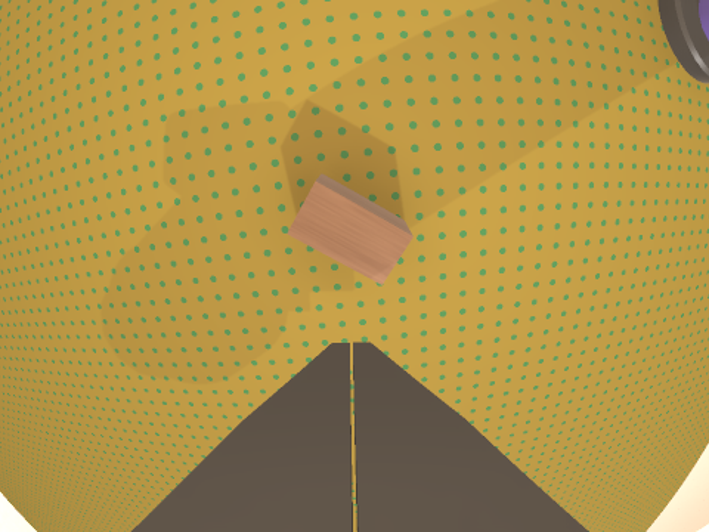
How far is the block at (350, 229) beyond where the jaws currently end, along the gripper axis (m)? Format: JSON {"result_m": 0.092}
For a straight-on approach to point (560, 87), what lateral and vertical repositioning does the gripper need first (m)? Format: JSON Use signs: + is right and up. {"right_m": 0.120, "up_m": 0.079}
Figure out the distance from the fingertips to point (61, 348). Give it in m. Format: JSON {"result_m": 0.288}
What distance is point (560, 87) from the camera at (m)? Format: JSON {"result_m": 0.171}
